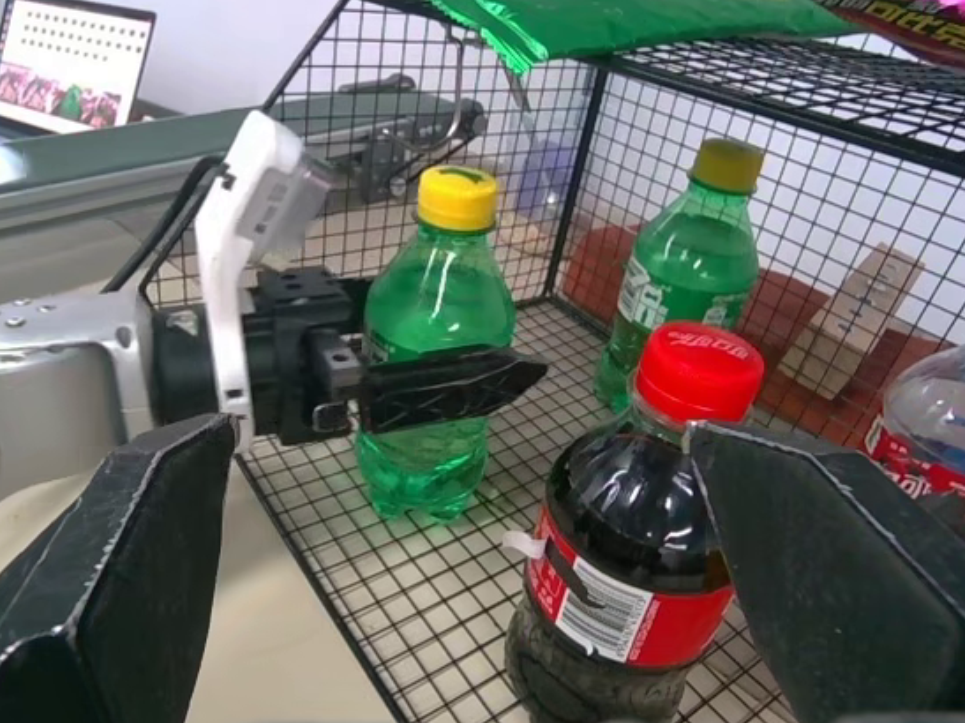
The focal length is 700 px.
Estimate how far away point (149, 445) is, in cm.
8.2
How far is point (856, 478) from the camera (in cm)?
7.3
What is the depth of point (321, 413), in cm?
24.8
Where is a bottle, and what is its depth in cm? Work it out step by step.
Location: (694, 263)
Endpoints: (630, 260), (745, 301)
Size in pixels = √((745 - 630)² + (301 - 260)²) = 122 px
Actual size ≈ 5.9 cm
Distance from the camera = focal length · actual size / size in pixels = 700 · 5.9 / 122 = 33.9 cm
